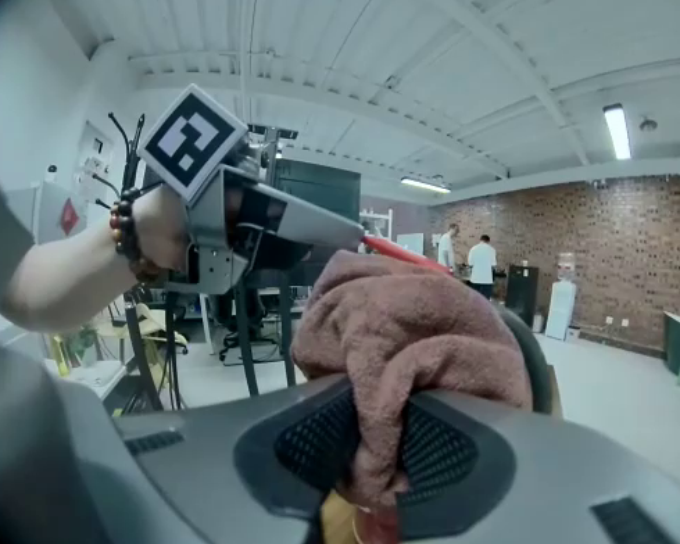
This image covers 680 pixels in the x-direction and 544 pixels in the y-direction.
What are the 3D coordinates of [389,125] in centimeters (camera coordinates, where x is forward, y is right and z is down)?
(221.3, 54.8, -181.3)

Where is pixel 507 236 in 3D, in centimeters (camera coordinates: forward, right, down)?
(316.8, 314.5, -68.4)

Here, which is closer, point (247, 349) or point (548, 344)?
point (247, 349)

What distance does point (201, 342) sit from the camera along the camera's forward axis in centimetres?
248.5

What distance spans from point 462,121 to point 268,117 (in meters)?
2.597

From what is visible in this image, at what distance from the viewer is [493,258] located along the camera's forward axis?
2.853m

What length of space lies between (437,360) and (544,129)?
3.495 m

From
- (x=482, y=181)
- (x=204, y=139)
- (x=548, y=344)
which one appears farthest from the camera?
(x=482, y=181)

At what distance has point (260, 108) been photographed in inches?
89.66

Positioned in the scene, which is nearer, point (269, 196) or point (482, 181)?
point (269, 196)

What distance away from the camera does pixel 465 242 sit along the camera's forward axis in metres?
4.135

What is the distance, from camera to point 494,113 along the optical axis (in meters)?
1.693

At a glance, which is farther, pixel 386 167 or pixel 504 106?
pixel 386 167

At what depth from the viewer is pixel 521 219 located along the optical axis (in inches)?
113.22

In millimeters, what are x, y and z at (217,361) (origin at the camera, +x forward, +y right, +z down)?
(2084, -1355, 955)

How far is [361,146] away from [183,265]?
3.763m

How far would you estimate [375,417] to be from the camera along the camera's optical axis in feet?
0.304

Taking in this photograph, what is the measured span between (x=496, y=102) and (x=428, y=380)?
289.2cm

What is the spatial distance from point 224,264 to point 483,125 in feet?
10.495

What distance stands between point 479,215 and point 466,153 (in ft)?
5.529

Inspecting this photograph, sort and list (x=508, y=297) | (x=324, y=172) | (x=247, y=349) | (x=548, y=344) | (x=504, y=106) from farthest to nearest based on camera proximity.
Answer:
(x=508, y=297) → (x=548, y=344) → (x=504, y=106) → (x=324, y=172) → (x=247, y=349)

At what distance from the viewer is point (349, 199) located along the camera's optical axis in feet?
4.031

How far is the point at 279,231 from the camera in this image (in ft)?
0.552
